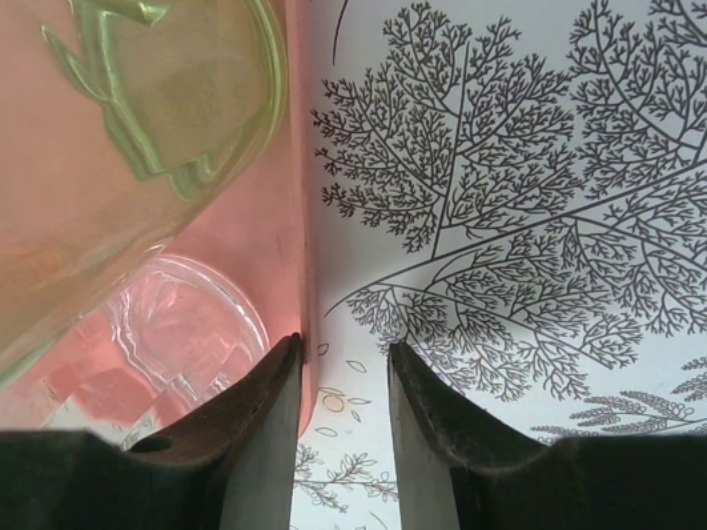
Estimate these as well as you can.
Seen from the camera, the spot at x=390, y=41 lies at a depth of 12 cm.
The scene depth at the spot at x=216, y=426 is 8 cm.
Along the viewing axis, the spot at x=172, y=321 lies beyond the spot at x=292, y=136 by 4 cm.
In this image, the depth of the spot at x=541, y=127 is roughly 12 cm.
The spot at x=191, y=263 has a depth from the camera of 16 cm.
